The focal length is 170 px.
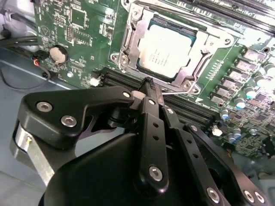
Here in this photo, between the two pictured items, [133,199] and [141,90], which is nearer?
[133,199]

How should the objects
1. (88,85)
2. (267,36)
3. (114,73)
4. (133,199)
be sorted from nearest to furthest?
1. (133,199)
2. (267,36)
3. (114,73)
4. (88,85)

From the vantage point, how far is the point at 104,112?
11.0 centimetres

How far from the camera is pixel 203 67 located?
0.530 ft

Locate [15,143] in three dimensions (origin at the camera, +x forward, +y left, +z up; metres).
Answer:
(0.079, 0.057, -0.020)

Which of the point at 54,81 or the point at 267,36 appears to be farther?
the point at 54,81

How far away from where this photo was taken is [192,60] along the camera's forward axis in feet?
0.522

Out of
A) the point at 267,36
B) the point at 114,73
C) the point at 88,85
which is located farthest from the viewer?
the point at 88,85

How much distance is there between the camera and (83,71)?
0.691 feet

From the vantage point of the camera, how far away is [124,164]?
0.234 ft

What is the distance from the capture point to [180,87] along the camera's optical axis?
0.180m

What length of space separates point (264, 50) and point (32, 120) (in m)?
0.177

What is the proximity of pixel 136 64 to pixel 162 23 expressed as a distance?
4.8 cm

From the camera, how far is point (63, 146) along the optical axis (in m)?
0.072

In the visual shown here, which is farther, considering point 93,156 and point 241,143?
point 241,143

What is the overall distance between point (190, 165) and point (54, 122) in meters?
0.063

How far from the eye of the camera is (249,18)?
13.1 cm

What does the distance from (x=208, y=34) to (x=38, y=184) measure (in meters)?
0.189

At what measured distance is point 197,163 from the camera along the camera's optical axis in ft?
0.265

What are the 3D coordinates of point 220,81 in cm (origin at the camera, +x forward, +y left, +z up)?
(17.1, -8.4, 2.0)

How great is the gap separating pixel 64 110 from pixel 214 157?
3.52 inches

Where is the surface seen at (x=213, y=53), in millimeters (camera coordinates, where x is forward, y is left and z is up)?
(152, -69, 43)

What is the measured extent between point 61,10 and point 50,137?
0.154 metres
